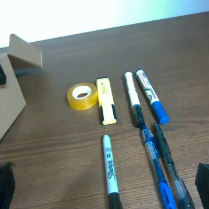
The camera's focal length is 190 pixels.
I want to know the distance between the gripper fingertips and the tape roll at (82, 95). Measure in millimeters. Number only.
261
